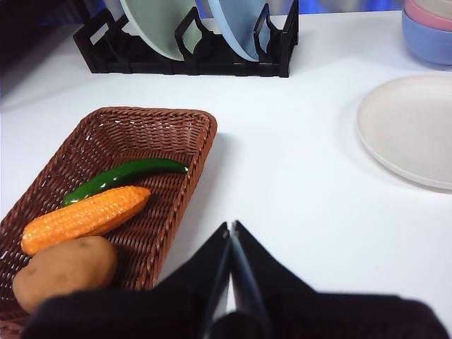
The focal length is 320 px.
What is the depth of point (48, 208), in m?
0.37
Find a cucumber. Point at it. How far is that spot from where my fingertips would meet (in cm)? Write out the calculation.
Where the fingertips would meet: pixel (231, 230), depth ≈ 13.4 cm
Cucumber: pixel (126, 177), depth ≈ 39.6 cm
Forward = object depth − fingertip depth = 39.6 − 13.4 = 26.2 cm
Right of the fingertips ≈ -13.1 cm
Down from the fingertips ≈ -1.5 cm
Total distance = √(forward² + right² + down²) = √(26.2² + (-13.1)² + (-1.5)²) = 29.3 cm
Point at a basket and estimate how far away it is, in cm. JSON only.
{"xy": [182, 127], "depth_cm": 42.8}
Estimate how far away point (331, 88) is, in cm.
52.1
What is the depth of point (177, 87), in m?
0.59
